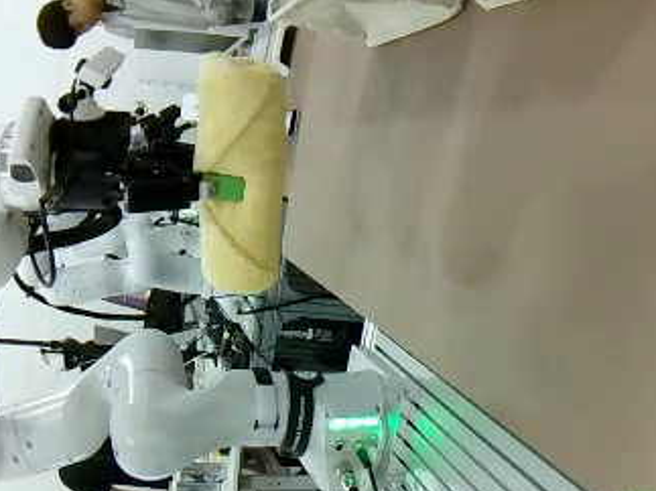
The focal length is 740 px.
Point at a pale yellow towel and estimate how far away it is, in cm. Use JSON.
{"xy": [244, 173], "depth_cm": 62.4}
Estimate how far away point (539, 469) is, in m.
0.729
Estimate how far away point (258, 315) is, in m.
2.101
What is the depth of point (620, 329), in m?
0.417
